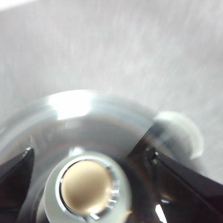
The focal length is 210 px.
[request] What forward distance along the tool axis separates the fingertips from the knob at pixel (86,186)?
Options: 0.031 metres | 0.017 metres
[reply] 0.017 metres
